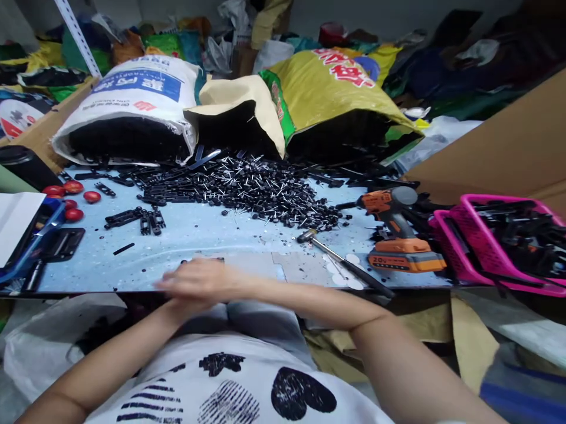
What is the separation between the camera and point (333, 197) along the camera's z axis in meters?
0.731

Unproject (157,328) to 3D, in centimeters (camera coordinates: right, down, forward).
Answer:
(-19.5, 25.1, 25.1)

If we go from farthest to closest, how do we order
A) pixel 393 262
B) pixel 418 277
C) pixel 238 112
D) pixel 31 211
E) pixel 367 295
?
pixel 367 295, pixel 238 112, pixel 418 277, pixel 393 262, pixel 31 211

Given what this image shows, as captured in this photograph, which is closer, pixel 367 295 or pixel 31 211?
pixel 31 211

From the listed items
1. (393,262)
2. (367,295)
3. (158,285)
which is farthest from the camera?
(367,295)

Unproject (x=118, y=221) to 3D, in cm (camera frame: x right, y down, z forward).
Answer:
(-43.4, 3.5, 39.6)

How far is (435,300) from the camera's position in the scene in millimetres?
771

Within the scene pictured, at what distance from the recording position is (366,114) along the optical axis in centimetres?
74.2

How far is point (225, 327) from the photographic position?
0.398 meters

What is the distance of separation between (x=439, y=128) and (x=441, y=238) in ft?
2.795

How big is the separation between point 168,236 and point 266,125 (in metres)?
0.521

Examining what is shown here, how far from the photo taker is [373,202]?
0.553m

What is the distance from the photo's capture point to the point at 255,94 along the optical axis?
0.510 metres

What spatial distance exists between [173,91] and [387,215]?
87.5cm

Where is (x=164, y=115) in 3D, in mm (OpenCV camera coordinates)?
(-330, -371, 460)

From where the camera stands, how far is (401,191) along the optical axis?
507 millimetres

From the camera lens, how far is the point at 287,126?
699mm

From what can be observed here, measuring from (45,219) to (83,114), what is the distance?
0.402 meters

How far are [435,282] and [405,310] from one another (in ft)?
0.799

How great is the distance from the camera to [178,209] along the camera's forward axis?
1.632 ft

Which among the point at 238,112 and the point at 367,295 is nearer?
the point at 238,112

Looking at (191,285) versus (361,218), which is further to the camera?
(361,218)

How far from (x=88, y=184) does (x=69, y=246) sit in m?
0.287
